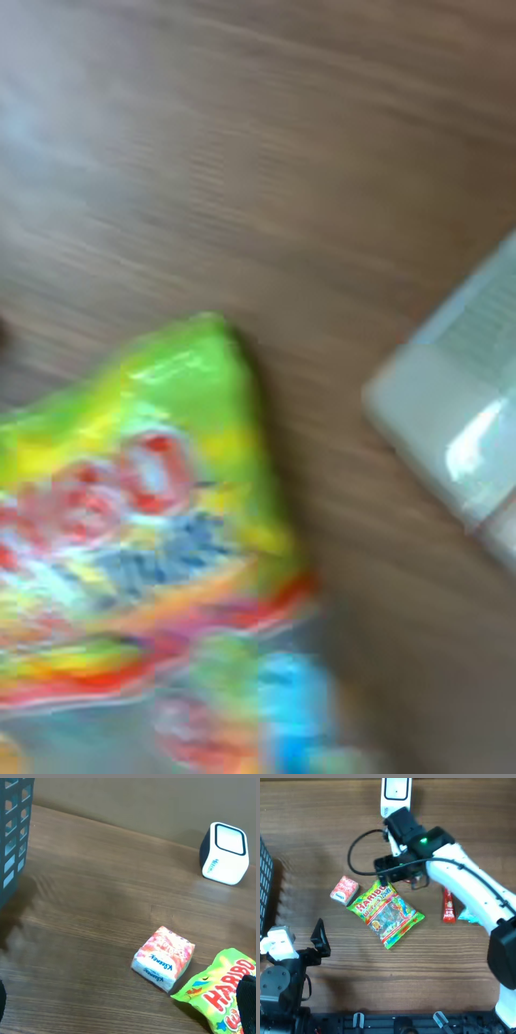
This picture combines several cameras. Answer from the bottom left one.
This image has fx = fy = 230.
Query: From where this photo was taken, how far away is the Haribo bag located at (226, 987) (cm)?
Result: 26 cm
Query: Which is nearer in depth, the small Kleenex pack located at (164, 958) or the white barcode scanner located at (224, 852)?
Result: The small Kleenex pack
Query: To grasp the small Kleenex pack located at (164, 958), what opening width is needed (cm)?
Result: 6 cm
